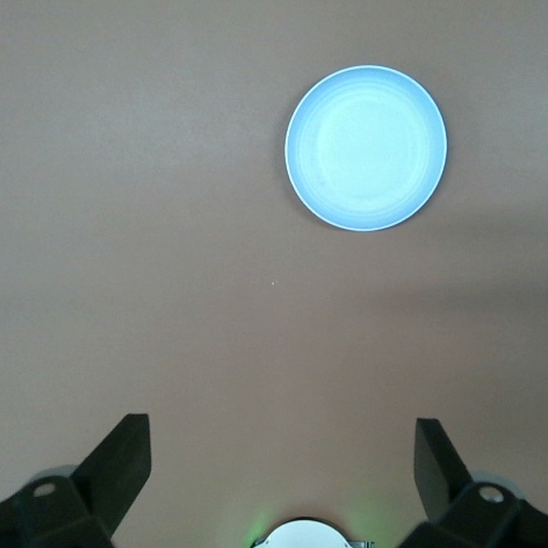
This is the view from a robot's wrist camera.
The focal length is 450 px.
Input: Tell me the width of the blue plate in the real world. Measure in cm.
Output: approximately 20.1 cm
